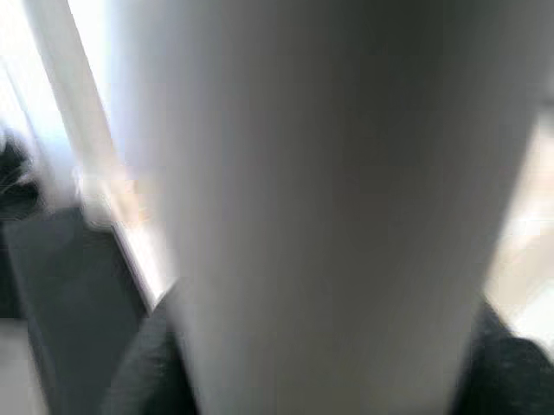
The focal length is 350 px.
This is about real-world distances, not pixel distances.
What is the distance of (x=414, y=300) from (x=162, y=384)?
47 millimetres

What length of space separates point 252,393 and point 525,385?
47mm

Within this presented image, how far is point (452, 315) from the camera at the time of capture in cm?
5.6

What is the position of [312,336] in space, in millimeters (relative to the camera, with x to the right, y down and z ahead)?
(6, 21, 56)

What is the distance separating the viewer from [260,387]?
6.5 centimetres

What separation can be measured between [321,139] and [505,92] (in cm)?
2.4

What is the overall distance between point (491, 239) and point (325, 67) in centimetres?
3.5

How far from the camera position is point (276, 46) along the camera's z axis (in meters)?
0.04

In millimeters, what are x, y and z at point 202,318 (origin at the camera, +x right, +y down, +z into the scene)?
(-13, 20, 63)

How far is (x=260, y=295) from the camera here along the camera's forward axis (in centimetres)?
5.5

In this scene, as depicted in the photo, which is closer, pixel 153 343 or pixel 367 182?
pixel 367 182

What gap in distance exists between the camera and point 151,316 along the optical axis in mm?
75

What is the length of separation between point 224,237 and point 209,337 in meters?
0.02

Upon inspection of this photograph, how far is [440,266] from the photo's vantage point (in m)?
0.05

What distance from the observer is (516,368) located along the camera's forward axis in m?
0.06

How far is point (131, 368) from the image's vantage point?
0.07 meters

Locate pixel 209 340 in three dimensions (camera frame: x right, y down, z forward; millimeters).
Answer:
(-12, 25, 64)

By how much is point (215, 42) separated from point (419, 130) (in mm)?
28

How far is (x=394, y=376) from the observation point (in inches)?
2.37

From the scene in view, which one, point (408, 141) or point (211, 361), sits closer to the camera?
point (408, 141)
